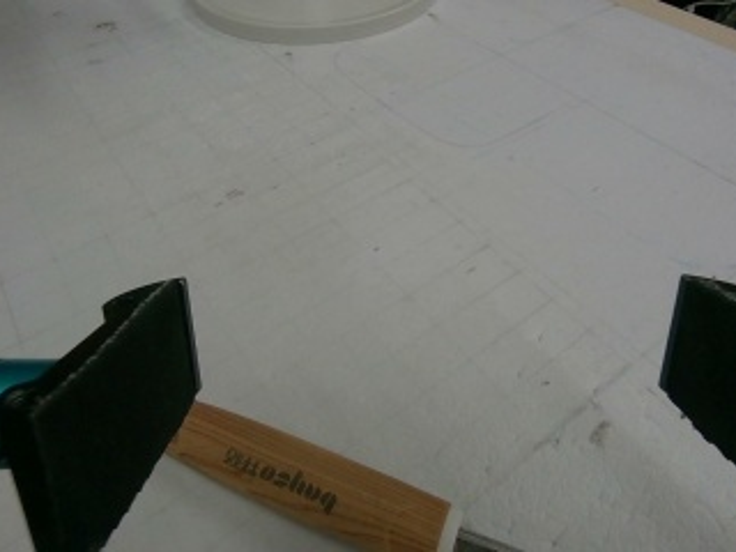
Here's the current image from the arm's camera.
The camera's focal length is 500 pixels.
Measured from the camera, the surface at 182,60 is 34.5 cm away.
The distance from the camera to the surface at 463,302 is 20.7 cm.
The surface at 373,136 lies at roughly 28.2 cm from the camera.
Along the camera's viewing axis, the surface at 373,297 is 21.0 cm out.
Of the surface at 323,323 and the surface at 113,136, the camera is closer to the surface at 323,323.
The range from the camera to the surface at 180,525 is 15.7 cm.
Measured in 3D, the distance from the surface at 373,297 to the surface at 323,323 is 2.4 cm.
